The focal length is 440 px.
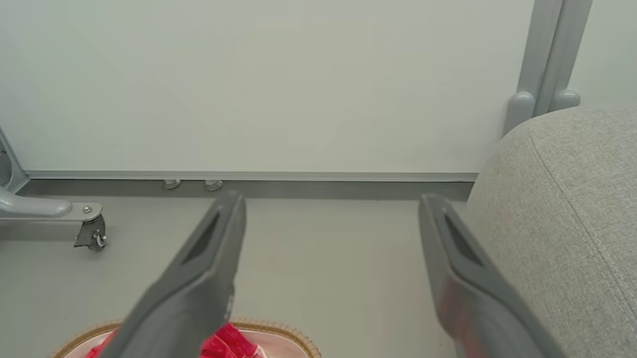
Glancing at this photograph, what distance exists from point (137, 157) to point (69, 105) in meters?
0.153

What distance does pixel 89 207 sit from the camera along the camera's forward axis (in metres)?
0.829

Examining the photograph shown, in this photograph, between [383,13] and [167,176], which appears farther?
[167,176]

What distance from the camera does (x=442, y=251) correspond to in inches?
3.50

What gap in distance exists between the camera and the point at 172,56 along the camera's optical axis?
2.484 feet

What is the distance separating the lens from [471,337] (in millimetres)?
75

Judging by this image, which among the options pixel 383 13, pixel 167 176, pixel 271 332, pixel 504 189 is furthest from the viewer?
pixel 167 176

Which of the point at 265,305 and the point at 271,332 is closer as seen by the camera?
the point at 271,332

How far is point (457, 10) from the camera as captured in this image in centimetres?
66.6

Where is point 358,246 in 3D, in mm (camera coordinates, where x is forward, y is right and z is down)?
(798, 73, 123)

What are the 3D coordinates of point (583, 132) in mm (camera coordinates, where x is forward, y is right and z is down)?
(395, 238, -42)

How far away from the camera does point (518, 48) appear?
0.686m

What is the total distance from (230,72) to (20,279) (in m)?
0.548

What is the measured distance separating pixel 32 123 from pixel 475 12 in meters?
0.837

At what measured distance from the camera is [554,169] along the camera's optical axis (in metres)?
0.377

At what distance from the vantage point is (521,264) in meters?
0.352

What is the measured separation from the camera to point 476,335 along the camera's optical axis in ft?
0.238

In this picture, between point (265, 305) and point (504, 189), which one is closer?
point (504, 189)

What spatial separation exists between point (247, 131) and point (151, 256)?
0.974 feet

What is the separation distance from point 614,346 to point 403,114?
0.561m

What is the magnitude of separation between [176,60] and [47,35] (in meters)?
0.230

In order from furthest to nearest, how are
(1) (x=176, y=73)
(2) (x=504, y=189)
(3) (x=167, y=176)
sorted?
(3) (x=167, y=176)
(1) (x=176, y=73)
(2) (x=504, y=189)

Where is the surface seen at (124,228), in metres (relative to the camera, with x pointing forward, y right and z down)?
(0.894, -0.401, 0.101)
